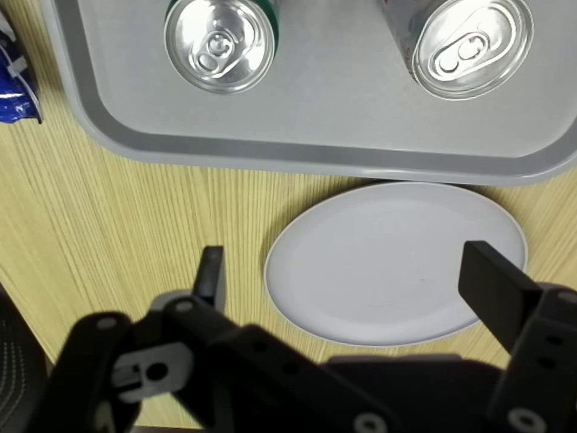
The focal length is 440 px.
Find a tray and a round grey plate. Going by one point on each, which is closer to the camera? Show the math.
Tray: at (338, 116), depth ≈ 35.3 cm
Round grey plate: at (362, 266), depth ≈ 47.2 cm
Comparison: 35.3 < 47.2
Closer: tray
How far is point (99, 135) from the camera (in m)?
0.36
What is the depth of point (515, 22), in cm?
19.3
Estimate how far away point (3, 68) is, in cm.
30.2
